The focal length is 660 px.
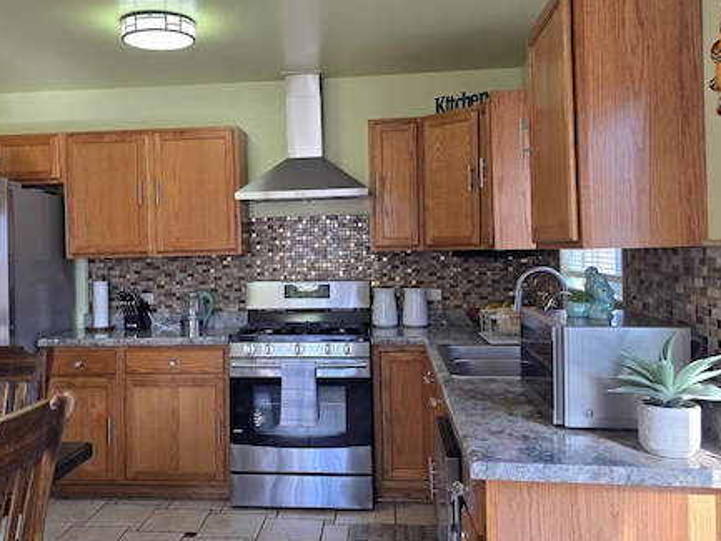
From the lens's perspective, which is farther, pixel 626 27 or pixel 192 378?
pixel 192 378

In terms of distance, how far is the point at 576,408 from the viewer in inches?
71.8

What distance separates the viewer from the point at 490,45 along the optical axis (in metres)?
3.68

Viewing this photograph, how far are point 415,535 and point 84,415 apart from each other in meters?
1.95

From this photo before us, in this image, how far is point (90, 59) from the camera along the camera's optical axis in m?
3.54

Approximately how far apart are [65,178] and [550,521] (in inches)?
137

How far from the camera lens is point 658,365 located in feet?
5.36

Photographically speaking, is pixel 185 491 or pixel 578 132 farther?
pixel 185 491

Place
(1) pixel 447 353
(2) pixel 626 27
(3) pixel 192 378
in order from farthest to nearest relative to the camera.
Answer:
(3) pixel 192 378
(1) pixel 447 353
(2) pixel 626 27

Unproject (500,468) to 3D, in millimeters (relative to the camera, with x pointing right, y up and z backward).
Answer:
(316, -453, -1555)

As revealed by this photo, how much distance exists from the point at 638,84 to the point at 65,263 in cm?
352

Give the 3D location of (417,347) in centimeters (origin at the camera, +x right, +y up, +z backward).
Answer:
(30, -42, -367)

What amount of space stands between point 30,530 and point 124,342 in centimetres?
223

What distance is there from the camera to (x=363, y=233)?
13.8ft

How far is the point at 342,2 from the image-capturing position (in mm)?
2869

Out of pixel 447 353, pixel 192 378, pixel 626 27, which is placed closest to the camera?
pixel 626 27

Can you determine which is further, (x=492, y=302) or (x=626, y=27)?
(x=492, y=302)

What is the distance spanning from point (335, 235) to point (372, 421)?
3.99 feet

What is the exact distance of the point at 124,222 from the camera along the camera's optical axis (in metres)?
3.94

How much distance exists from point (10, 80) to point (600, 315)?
3728mm

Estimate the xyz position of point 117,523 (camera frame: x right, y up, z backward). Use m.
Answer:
(-1.28, -1.33, -3.40)

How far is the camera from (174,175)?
3.92 metres

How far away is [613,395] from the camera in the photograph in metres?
1.82
